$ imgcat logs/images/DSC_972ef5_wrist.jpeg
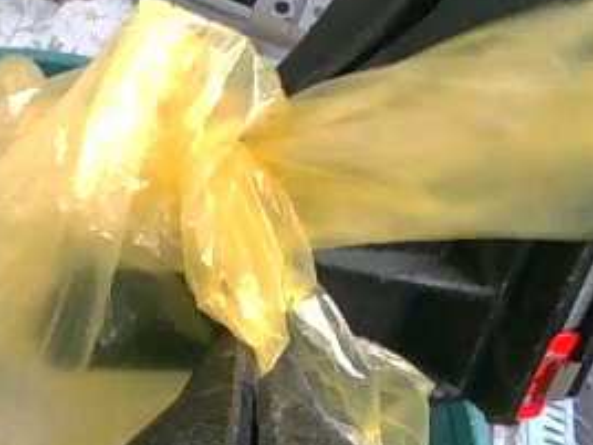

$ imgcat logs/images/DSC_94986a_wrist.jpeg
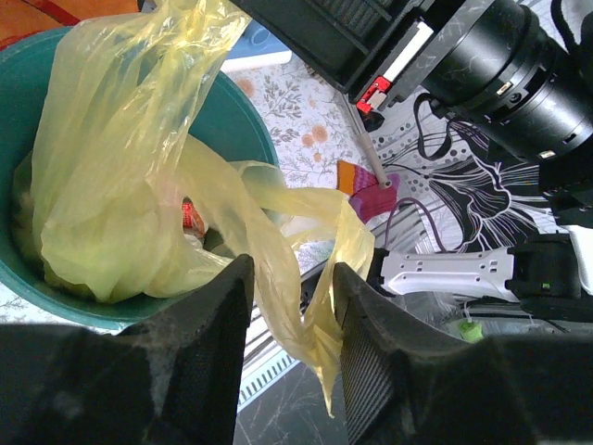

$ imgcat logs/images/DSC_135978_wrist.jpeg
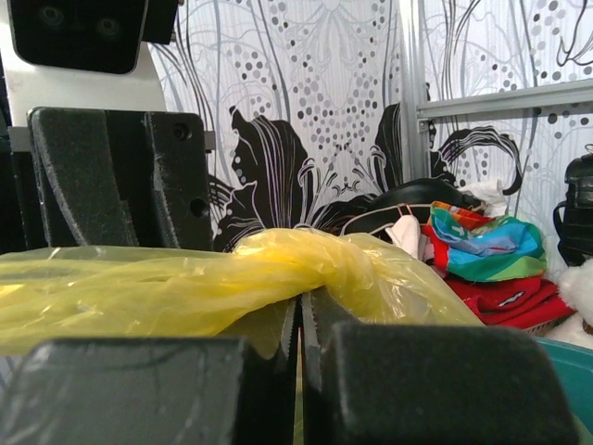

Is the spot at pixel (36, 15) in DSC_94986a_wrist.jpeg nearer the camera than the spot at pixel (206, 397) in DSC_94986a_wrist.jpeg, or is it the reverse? the spot at pixel (206, 397) in DSC_94986a_wrist.jpeg
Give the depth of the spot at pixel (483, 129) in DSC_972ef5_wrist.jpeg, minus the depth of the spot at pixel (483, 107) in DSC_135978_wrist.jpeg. -51.0 centimeters
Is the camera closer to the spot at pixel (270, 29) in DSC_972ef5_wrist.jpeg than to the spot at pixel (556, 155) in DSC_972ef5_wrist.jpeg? no
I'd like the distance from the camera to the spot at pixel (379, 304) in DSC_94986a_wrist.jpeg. ~9.8 centimeters
